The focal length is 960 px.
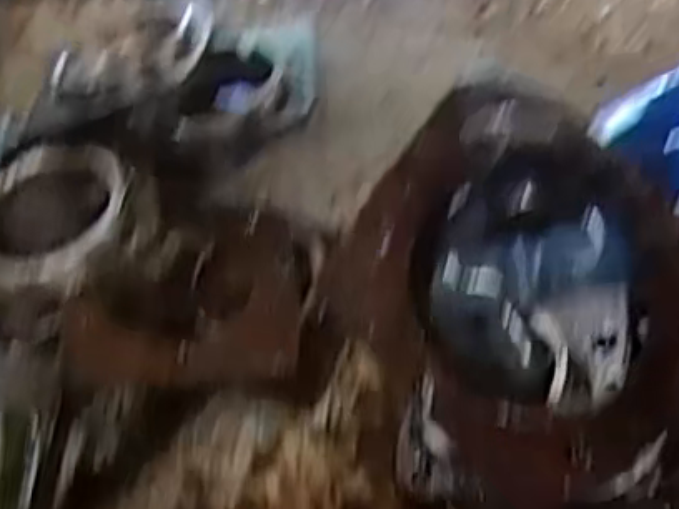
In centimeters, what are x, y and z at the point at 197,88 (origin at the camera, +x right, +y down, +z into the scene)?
(-11.6, -13.5, 78.8)

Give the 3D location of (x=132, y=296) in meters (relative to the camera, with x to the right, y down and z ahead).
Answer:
(-0.137, 0.028, 0.635)

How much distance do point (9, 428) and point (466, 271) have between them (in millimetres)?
314

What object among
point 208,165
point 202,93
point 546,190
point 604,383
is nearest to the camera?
point 546,190

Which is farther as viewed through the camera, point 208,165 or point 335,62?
point 335,62

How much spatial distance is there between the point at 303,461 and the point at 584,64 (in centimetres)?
39.7

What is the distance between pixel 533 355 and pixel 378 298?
7.4cm

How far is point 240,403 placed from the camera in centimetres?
62.0

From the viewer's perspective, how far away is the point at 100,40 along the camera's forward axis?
0.743 meters

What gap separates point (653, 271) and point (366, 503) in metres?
0.301

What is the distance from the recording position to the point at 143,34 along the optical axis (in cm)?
73.9

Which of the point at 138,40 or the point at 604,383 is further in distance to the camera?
the point at 138,40

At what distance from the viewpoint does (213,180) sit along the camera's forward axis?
718 mm

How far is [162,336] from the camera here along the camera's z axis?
629 millimetres

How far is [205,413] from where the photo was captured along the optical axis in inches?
24.56

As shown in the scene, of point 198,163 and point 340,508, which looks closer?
point 340,508

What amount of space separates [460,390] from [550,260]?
0.251ft

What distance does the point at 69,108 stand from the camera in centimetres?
68.5

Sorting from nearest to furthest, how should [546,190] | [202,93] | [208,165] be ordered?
[546,190] → [208,165] → [202,93]

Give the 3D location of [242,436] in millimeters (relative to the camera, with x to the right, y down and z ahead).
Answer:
(-64, 120, 627)

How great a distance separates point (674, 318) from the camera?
355 mm

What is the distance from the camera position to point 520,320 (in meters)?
0.414

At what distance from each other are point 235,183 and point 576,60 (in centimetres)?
29.4
